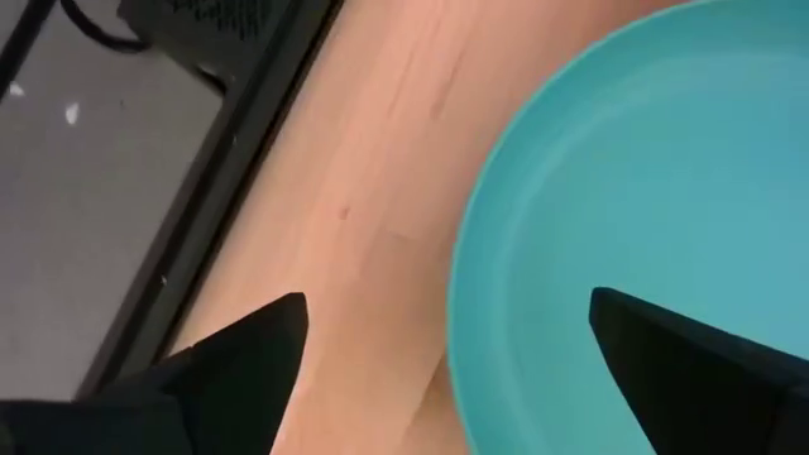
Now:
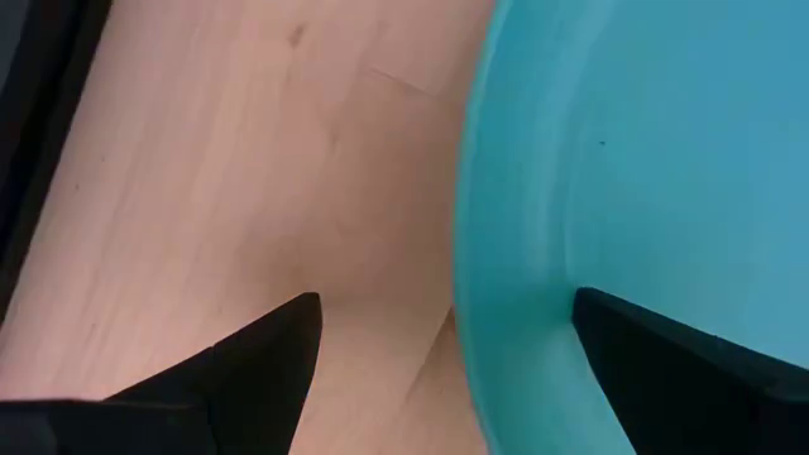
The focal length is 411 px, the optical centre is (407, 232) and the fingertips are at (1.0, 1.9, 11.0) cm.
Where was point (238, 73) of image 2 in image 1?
[311, 234]
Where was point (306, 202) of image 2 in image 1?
[343, 307]
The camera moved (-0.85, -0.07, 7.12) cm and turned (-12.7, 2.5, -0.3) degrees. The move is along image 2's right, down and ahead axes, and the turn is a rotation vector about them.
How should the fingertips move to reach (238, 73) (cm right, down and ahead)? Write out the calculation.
Match in image 1: (311, 234)
Lens distortion: small
Corrected for the turn = (311, 234) rotated by (12.7, -2.5, 0.3) degrees = (289, 140)
Shift in y = 140 - 73 = 67 px
Pixels from centre = 140 - 232 = -92 px
Depth = (focal length × move down - pixels from centre × move ahead) / shift = (411 × (-0.07) - (-92) × 7.12) / 67 = (-28.77 - (-655.04)) / 67 = 626.27 / 67 = 9.3 cm
Right of the camera = (x - centre x) × depth / focal length = (238 - 407) × 9.3 / 411 = -3.8 cm
Down from the camera = (y - centre y) × depth / focal length = (73 - 232) × 9.3 / 411 = -3.6 cm
Offset = (right, down, depth) - fingertips = (-3.8, -3.6, 9.3) - (1.0, 1.9, 11.0) = (-4.8, -5.5, -1.7) cm
Between the fingers? no
